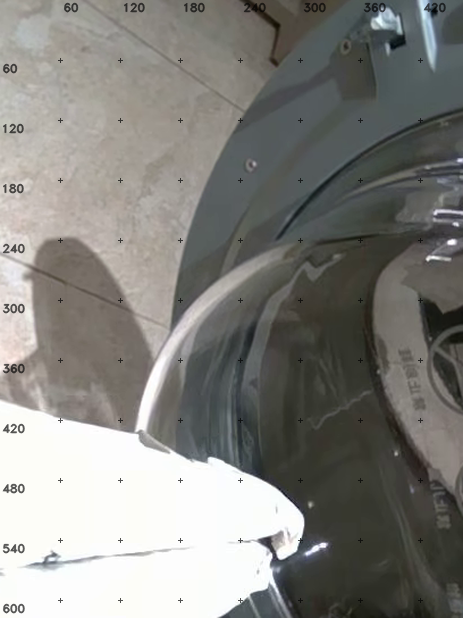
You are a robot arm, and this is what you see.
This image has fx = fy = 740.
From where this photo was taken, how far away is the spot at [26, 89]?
0.951 metres
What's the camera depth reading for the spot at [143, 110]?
1.048 metres
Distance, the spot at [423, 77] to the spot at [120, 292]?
0.652 metres
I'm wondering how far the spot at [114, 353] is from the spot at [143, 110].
0.328 metres
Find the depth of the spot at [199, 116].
1.107 metres
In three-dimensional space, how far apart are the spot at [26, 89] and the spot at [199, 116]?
0.254 metres
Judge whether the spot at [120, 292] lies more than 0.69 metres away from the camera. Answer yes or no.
Yes
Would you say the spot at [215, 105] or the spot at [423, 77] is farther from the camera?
The spot at [215, 105]
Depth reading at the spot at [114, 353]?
0.952 metres
